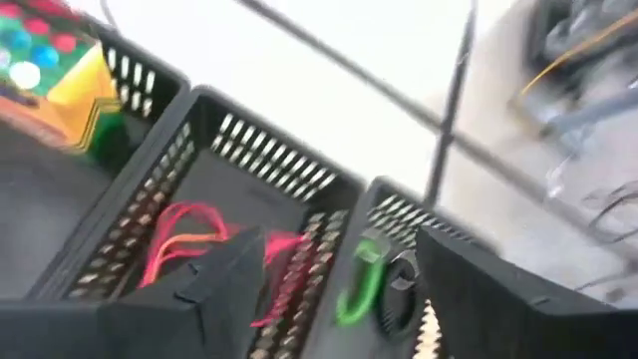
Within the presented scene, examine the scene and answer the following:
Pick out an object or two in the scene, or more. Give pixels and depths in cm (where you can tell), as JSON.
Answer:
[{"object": "crayon box", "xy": [60, 81], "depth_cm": 10.2}, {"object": "green band", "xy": [364, 284]}]

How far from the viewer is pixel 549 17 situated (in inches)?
86.16

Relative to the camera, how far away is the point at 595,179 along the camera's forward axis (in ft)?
5.962

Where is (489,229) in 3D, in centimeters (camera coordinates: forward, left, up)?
(167.4, -90.9, -25.0)

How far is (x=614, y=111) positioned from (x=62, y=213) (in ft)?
8.011

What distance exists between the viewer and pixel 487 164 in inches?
70.77

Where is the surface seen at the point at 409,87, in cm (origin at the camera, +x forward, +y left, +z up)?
(168.0, -48.7, 49.4)

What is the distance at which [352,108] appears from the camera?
1.450 meters

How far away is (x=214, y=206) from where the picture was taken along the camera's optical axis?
0.668 feet

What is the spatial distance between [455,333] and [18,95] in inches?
6.04

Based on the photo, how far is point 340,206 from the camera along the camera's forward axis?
0.200m

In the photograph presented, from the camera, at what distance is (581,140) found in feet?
6.544

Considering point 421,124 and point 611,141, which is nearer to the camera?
point 421,124

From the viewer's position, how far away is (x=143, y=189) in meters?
0.153

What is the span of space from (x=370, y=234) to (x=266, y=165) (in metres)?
0.098

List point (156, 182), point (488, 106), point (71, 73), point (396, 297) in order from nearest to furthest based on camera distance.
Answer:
point (71, 73), point (156, 182), point (396, 297), point (488, 106)

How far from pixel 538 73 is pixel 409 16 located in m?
1.044

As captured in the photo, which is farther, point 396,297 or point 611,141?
point 611,141
